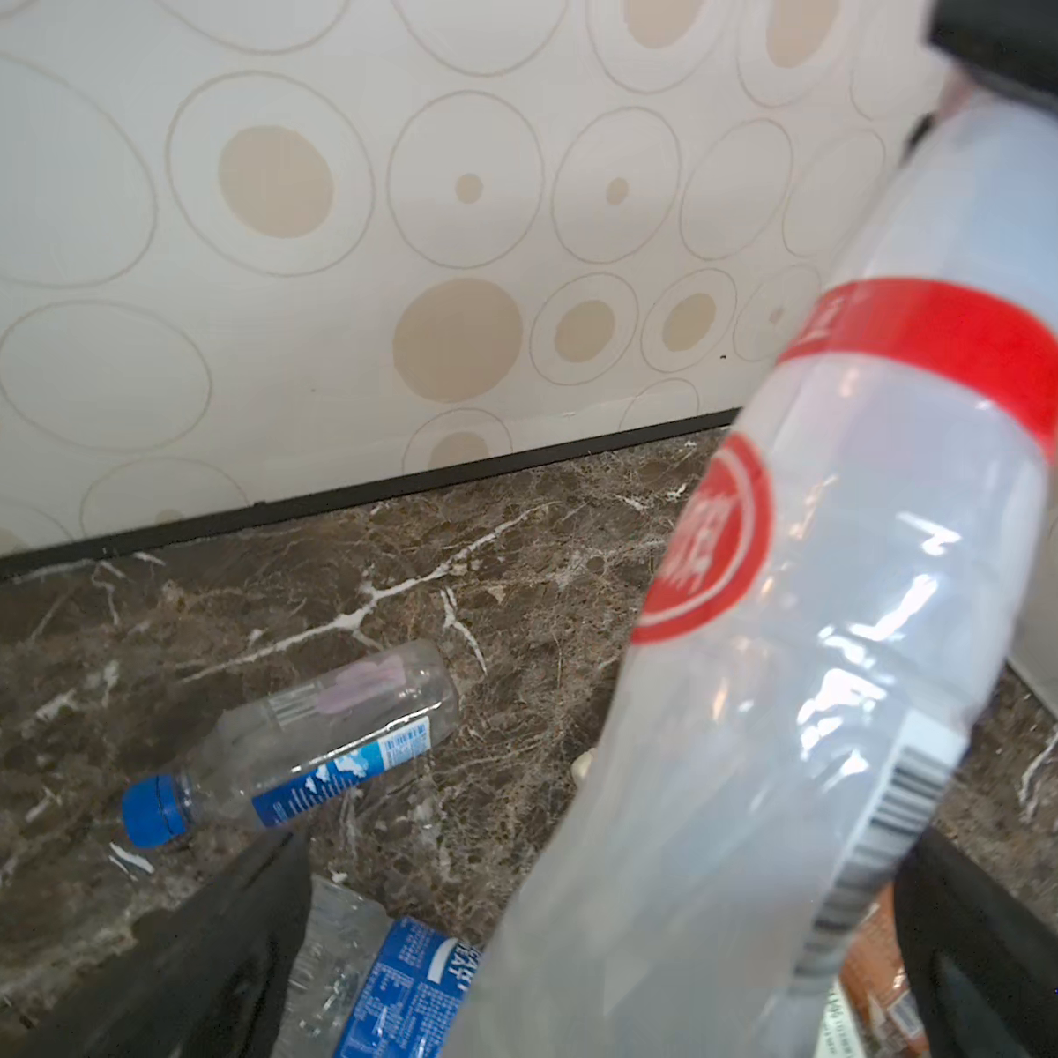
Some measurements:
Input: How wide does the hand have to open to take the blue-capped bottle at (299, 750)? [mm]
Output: 60 millimeters
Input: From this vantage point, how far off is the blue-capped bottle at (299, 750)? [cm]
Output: 30.5 centimeters
